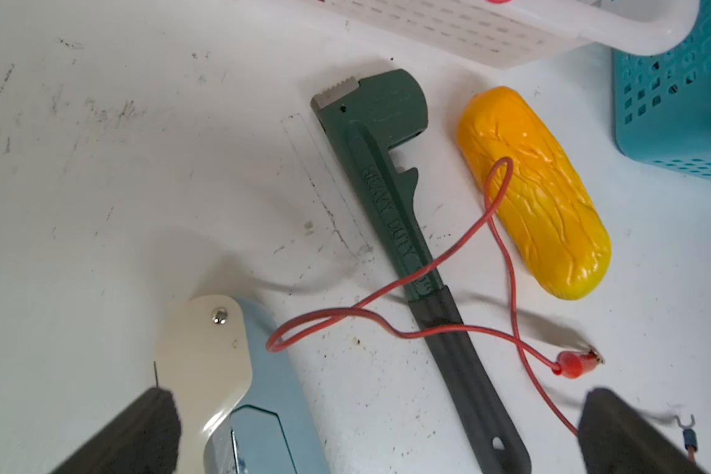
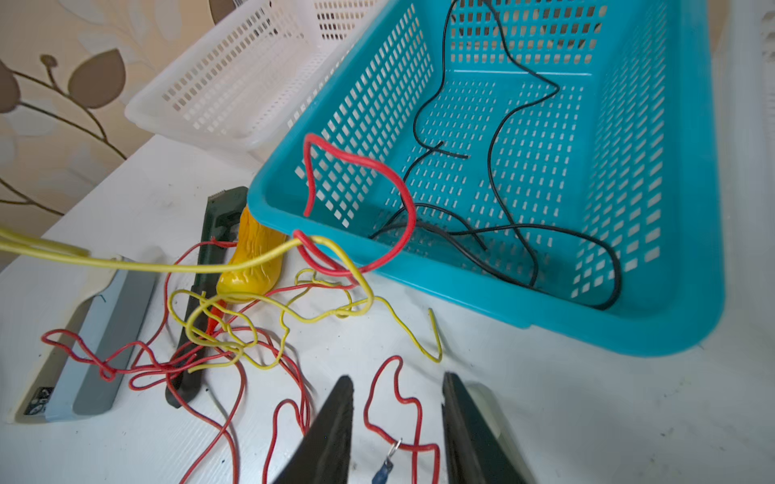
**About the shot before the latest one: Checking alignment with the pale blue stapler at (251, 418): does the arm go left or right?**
left

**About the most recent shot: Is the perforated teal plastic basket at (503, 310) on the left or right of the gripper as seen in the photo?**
right

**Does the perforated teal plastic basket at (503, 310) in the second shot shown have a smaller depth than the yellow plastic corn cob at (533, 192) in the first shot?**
Yep

